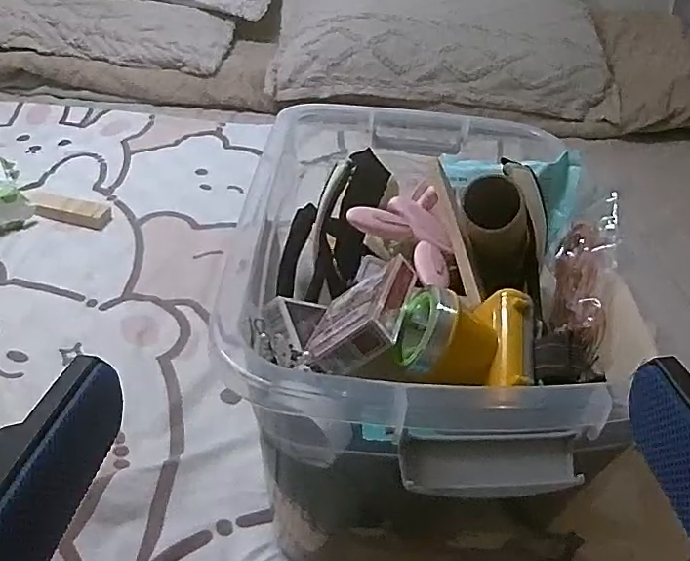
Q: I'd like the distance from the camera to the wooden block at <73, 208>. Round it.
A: Somewhere near 0.71 m.
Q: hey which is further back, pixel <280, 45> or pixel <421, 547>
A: The farther one is pixel <280, 45>.
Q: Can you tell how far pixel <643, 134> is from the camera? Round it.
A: Somewhere near 1.09 m.
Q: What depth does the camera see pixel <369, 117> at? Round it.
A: That's 0.55 m.
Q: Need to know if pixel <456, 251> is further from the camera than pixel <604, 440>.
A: Yes.
